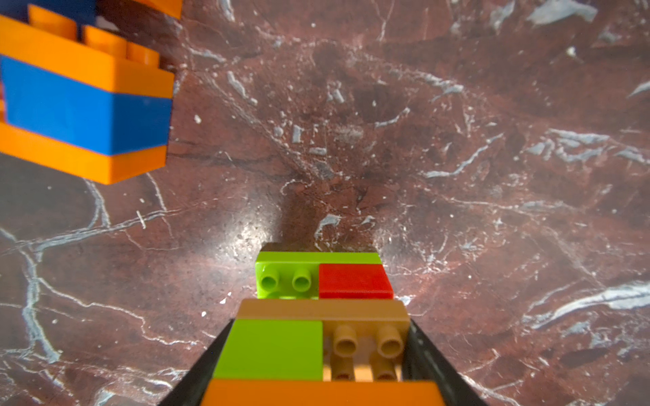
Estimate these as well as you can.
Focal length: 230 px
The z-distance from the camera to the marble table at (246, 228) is 4.6 inches.
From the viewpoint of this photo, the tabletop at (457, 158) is 4.2 inches away.
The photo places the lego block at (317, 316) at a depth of 3.3 inches.
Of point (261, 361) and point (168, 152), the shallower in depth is point (261, 361).
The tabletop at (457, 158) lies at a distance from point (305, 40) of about 3.3 inches.
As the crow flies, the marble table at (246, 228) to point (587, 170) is 6.6 inches.
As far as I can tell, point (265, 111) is 4.0 inches from the camera.
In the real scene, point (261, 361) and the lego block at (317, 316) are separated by 0.9 inches, point to point.
